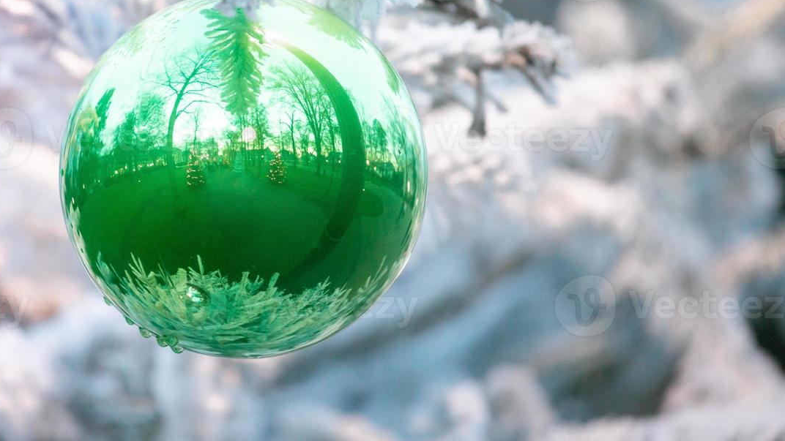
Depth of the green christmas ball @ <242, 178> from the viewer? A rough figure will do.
0.26 m

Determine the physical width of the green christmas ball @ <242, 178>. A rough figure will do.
0.08 m

